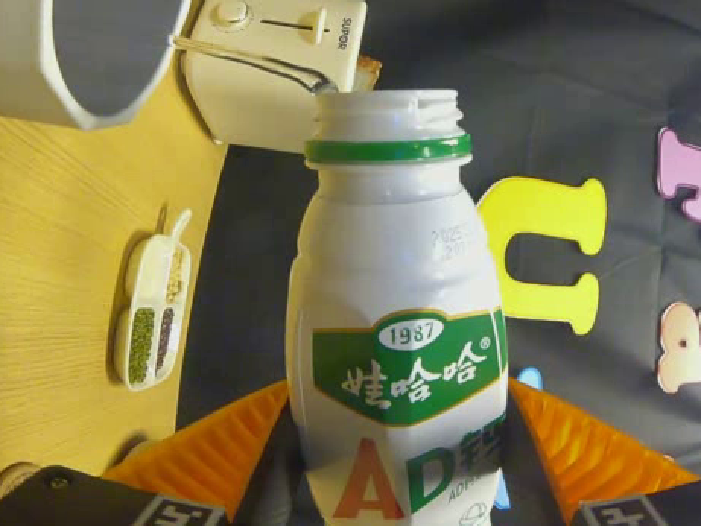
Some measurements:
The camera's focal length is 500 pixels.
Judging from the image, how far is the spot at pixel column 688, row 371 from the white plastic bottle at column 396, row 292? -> About 123.2 centimeters.
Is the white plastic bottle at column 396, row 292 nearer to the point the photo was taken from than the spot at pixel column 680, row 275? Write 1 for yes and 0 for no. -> 1
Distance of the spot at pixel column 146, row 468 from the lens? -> 10.1 centimeters from the camera.
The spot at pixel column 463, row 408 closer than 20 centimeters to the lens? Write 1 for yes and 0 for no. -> 1
